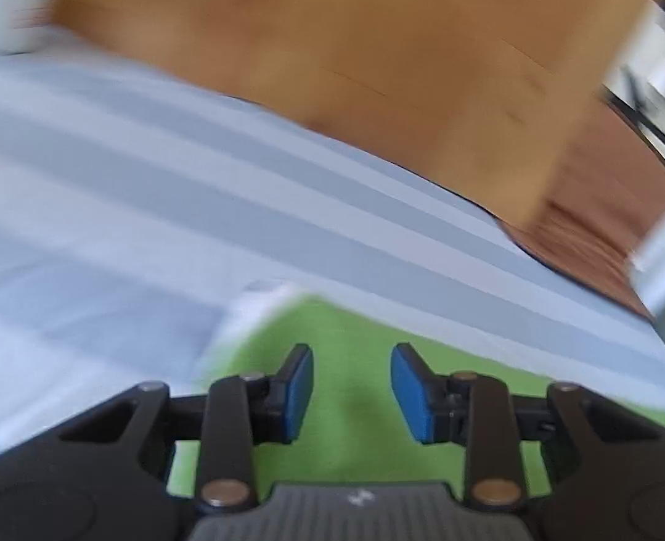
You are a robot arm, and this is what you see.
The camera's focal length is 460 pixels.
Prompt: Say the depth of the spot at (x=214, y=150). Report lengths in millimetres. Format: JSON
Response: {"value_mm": 383}

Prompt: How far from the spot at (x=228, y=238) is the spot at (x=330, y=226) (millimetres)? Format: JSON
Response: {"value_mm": 102}

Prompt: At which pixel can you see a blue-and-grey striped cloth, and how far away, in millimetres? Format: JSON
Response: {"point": [151, 169], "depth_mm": 319}

